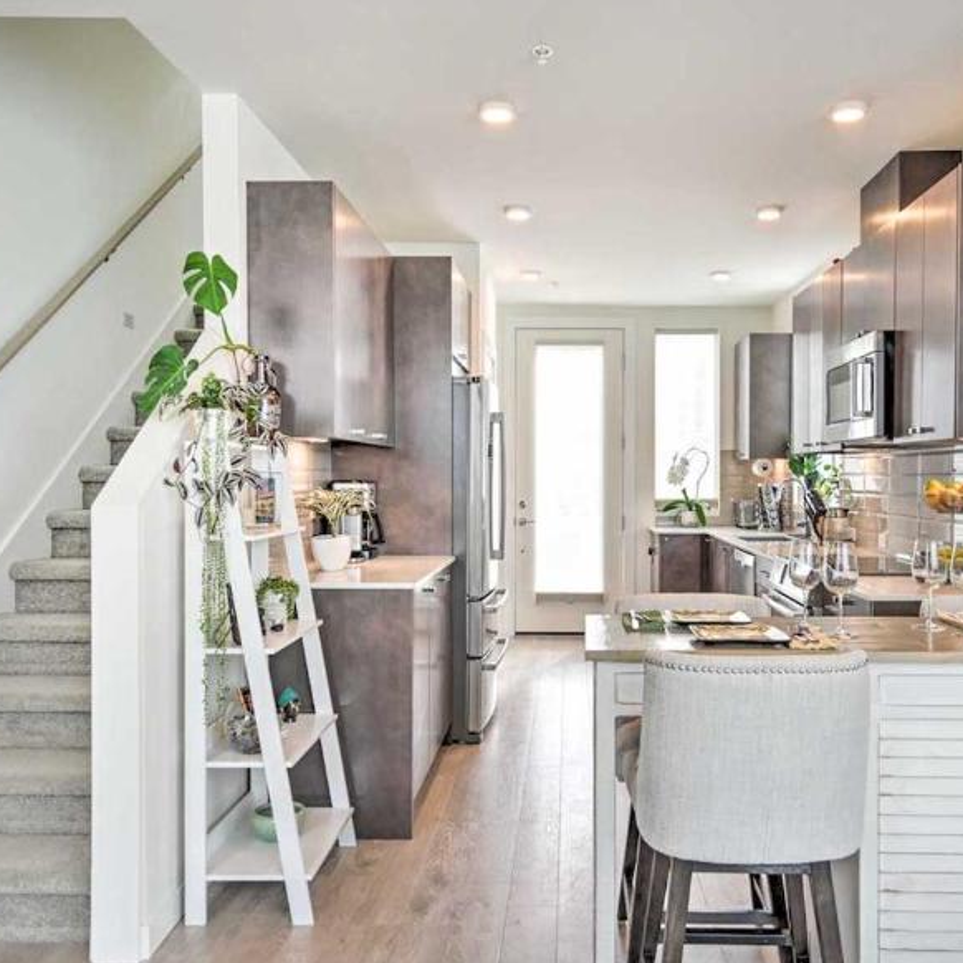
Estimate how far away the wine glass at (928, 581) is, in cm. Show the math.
Edge pixels: (926, 540), (926, 624)
Real span ~ 21.9 cm
Span in pixels = 624 - 540 = 84 px
Focal length ~ 950 px
Distance from the camera = focal length * real span / span in pixels = 950 * 21.9 / 84 = 247.7 cm
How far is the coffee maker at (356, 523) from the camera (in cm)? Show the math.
Edge pixels: (348, 480), (370, 557)
Real span ~ 37.0 cm
Span in pixels = sqrt((370 - 348)**2 + (557 - 480)**2) = 80 px
Distance from the camera = focal length * real span / span in pixels = 950 * 37.0 / 80 = 439.4 cm
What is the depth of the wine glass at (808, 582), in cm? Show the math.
Edge pixels: (794, 538), (807, 626)
Real span ~ 22.3 cm
Span in pixels = sqrt((807 - 794)**2 + (626 - 538)**2) = 89 px
Distance from the camera = focal length * real span / span in pixels = 950 * 22.3 / 89 = 238.0 cm
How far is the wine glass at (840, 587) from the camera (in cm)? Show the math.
Edge pixels: (829, 542), (847, 637)
Real span ~ 23.9 cm
Span in pixels = sqrt((847 - 829)**2 + (637 - 542)**2) = 97 px
Distance from the camera = focal length * real span / span in pixels = 950 * 23.9 / 97 = 234.1 cm
